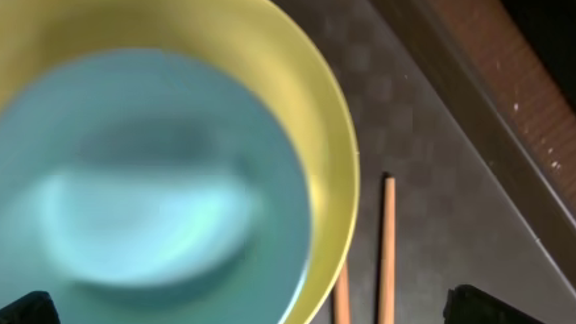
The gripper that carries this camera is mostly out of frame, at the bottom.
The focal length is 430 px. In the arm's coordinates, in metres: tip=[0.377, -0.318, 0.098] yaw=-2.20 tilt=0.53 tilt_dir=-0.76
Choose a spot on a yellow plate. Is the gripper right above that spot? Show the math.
Yellow plate: pixel (95, 3)
Where the gripper would land: (227, 251)
Offset right in the picture ≈ -0.059 m
Offset up in the picture ≈ 0.107 m
Picture right, in the arm's axes = (cos(yaw), sin(yaw)) = (cos(-2.20), sin(-2.20)) = (-0.589, -0.808)
Picture up, in the arm's axes = (-sin(yaw), cos(yaw)) = (0.808, -0.589)
Move = offset right × picture right + offset up × picture up = -0.059 × (-0.589, -0.808) + 0.107 × (0.808, -0.589) = (0.121, -0.015) m
Goal = tip + move = (0.377, -0.318) + (0.121, -0.015) = (0.498, -0.333) m
Length of the move = √(0.121² + (-0.015)²) = 0.122 m
Lined up (within 0.02 m)? 0.122 ≥ 0.02, so no
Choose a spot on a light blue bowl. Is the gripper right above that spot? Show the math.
Light blue bowl: pixel (136, 211)
Where the gripper would land: (227, 251)
Offset right in the picture ≈ -0.041 m
Offset up in the picture ≈ 0.017 m
Picture right, in the arm's axes = (cos(yaw), sin(yaw)) = (cos(-2.20), sin(-2.20)) = (-0.589, -0.808)
Picture up, in the arm's axes = (-sin(yaw), cos(yaw)) = (0.808, -0.589)
Move = offset right × picture right + offset up × picture up = -0.041 × (-0.589, -0.808) + 0.017 × (0.808, -0.589) = (0.038, 0.023) m
Goal = tip + move = (0.377, -0.318) + (0.038, 0.023) = (0.415, -0.295) m
Length of the move = √(0.038² + 0.023²) = 0.044 m
Lined up (within 0.02 m)? 0.044 ≥ 0.02, so no
